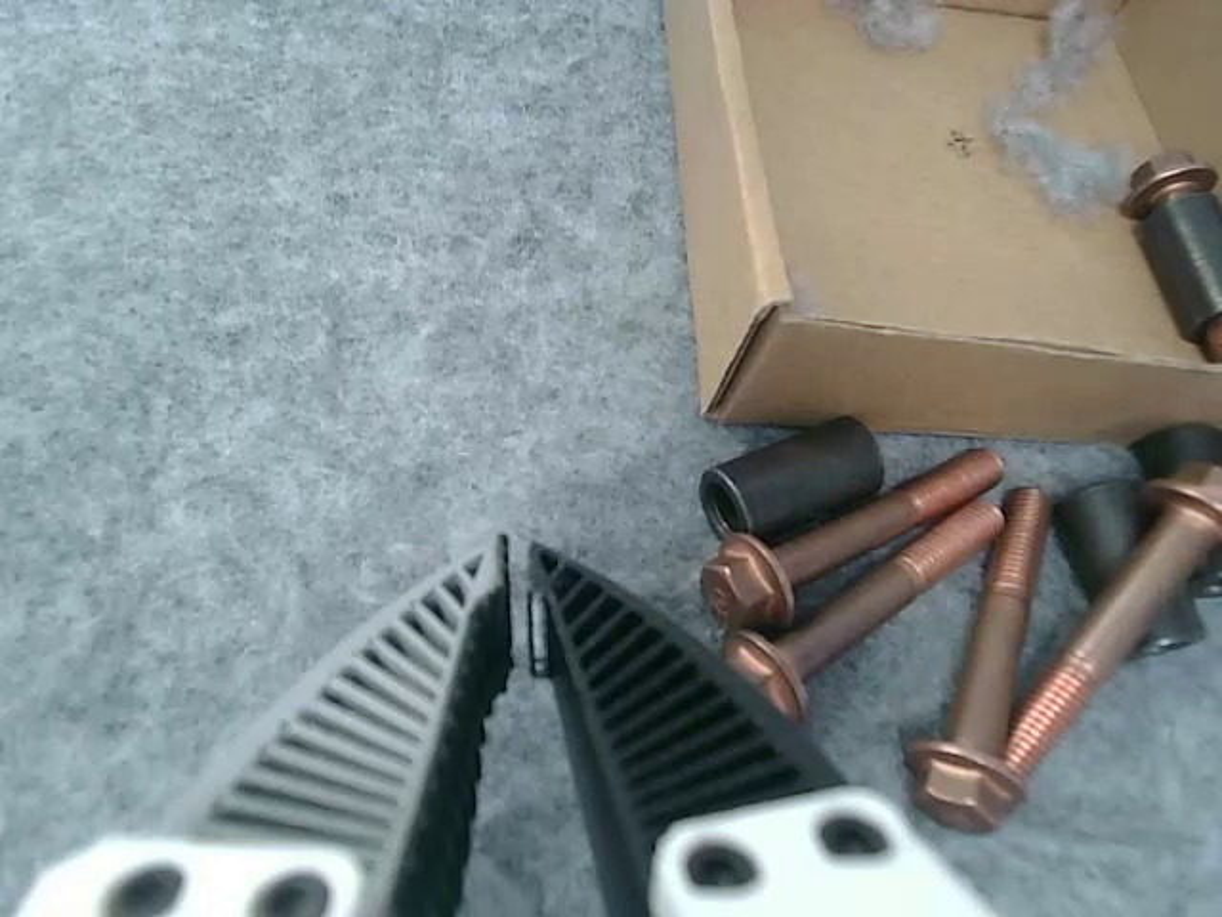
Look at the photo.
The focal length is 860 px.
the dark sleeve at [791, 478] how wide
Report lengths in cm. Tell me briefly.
Probably around 1.9 centimeters.
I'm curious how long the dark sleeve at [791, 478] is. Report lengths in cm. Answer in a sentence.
It's about 3.8 centimeters long.
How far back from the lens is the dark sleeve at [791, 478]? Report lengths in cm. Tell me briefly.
Close to 17.1 centimeters.
